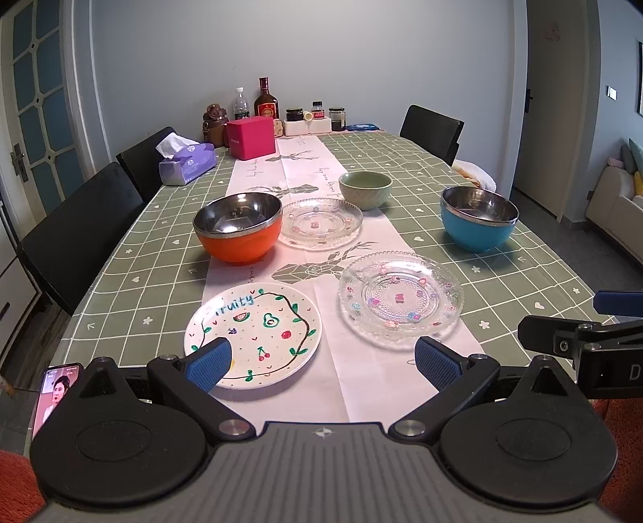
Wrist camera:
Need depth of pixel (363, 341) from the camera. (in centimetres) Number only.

30.2

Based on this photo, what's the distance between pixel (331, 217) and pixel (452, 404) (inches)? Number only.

18.5

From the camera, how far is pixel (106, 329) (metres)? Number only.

0.315

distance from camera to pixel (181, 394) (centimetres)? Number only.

7.0

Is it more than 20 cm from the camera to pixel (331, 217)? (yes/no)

Yes.

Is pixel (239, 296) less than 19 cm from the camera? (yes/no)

No.

